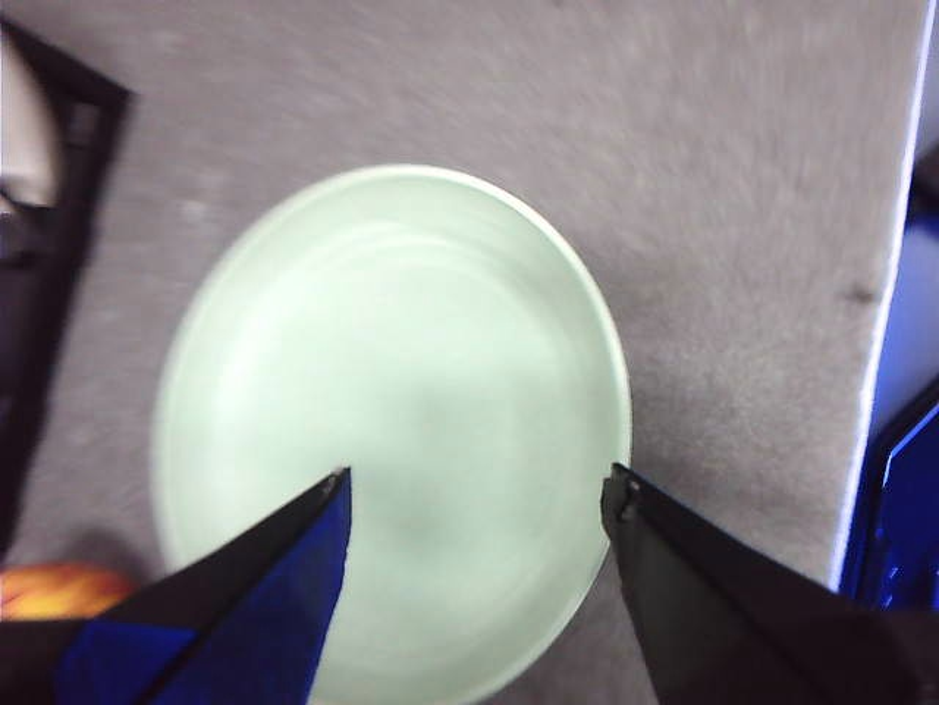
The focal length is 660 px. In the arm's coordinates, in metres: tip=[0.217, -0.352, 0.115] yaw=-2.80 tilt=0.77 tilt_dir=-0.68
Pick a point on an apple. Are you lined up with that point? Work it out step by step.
Apple: pixel (59, 592)
Where the gripper would land if lowered vertically: (622, 510)
Error right in the image ≈ -0.216 m
Error up in the image ≈ -0.027 m
Image right, in the arm's axes = (cos(yaw), sin(yaw)) = (cos(-2.80), sin(-2.80)) = (-0.942, -0.335)
Image up, in the arm's axes = (-sin(yaw), cos(yaw)) = (0.335, -0.942)
Move = error right · image right + error up · image up = -0.216 · (-0.942, -0.335) + (-0.027) · (0.335, -0.942) = (0.194, 0.098) m
New position = tip + move = (0.217, -0.352) + (0.194, 0.098) = (0.411, -0.254) m
Length of the move = √(0.194² + 0.098²) = 0.217 m
Lined up (within 0.02 m)? 0.217 ≥ 0.02, so no
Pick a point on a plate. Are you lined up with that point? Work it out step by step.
Plate: pixel (398, 426)
Where the gripper would land if lowered vertically: (622, 510)
Error right in the image ≈ -0.085 m
Error up in the image ≈ 0.035 m
Image right, in the arm's axes = (cos(yaw), sin(yaw)) = (cos(-2.80), sin(-2.80)) = (-0.942, -0.335)
Image up, in the arm's axes = (-sin(yaw), cos(yaw)) = (0.335, -0.942)
Move = error right · image right + error up · image up = -0.085 · (-0.942, -0.335) + 0.035 · (0.335, -0.942) = (0.092, -0.004) m
New position = tip + move = (0.217, -0.352) + (0.092, -0.004) = (0.309, -0.356) m
Length of the move = √(0.092² + (-0.004)²) = 0.092 m
Lined up (within 0.02 m)? 0.092 ≥ 0.02, so no
